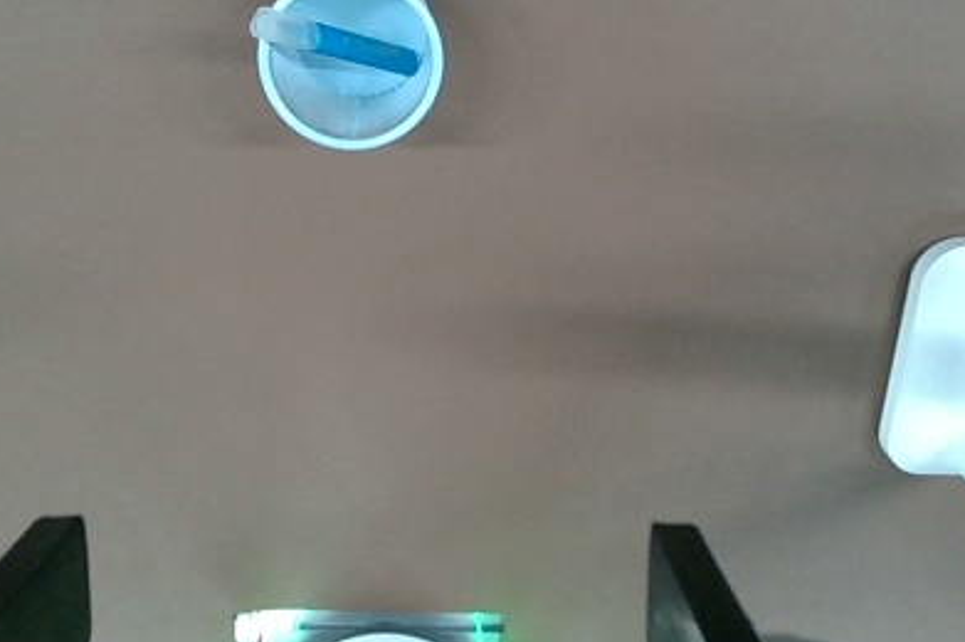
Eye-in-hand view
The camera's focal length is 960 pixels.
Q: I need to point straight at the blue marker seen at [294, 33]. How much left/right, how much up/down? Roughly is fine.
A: 56 millimeters to the left; 104 millimeters up
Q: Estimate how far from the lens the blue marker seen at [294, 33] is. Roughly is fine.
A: approximately 461 millimeters
